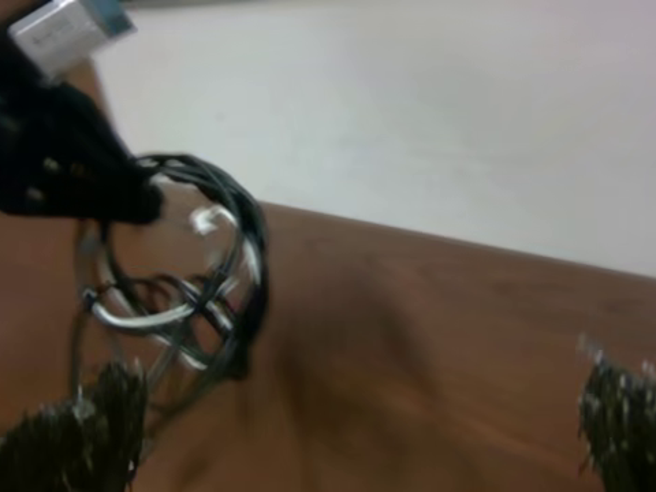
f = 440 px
distance from camera to the point at (480, 116) (mm)?
Answer:
607
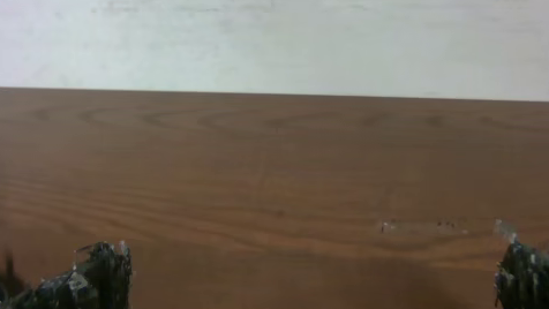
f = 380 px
distance from camera to the point at (45, 246) (mm)?
Answer:
367
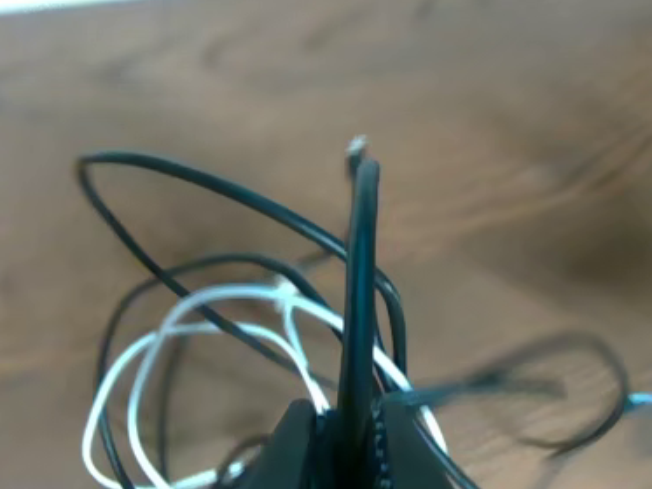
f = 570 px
distance from camera to the point at (364, 145) (mm)?
Answer:
527
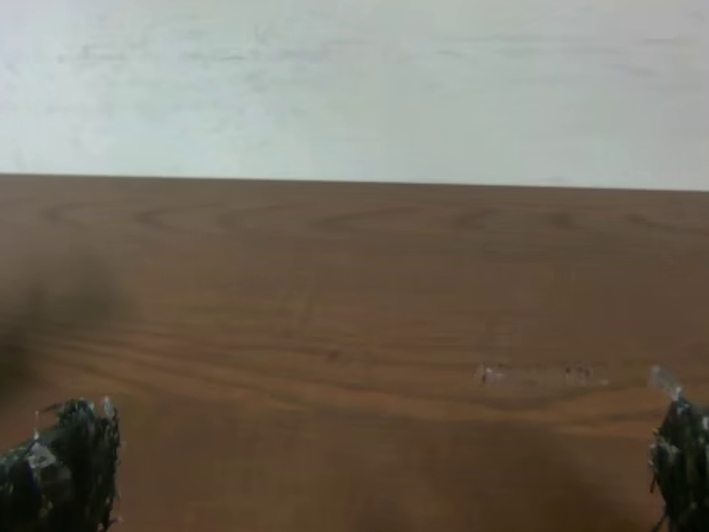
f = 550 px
distance from camera to the point at (68, 526) (mm)?
Answer:
85
